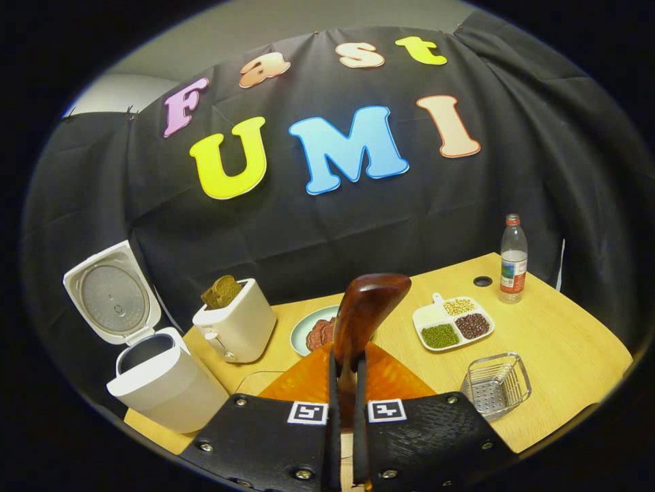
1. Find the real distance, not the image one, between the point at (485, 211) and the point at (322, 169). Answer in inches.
23.9 in
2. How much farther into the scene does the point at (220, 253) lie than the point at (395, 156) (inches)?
6.0 in
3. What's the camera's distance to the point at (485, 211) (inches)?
25.0 in
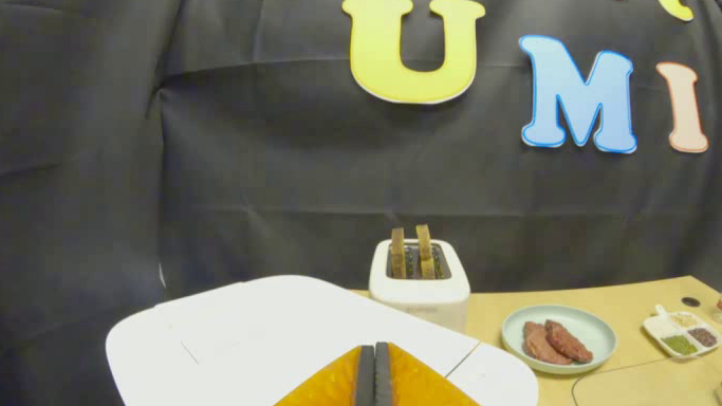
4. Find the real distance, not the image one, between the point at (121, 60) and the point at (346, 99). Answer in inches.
25.2 in
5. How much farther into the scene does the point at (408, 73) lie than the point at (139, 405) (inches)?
23.7 in
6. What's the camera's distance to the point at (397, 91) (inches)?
29.0 in
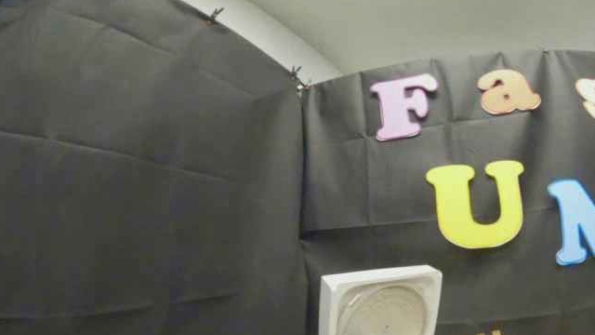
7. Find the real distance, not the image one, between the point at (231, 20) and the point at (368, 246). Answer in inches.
89.5 in
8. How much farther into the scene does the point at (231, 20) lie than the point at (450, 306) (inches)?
55.5 in
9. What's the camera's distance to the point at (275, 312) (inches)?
38.1 in
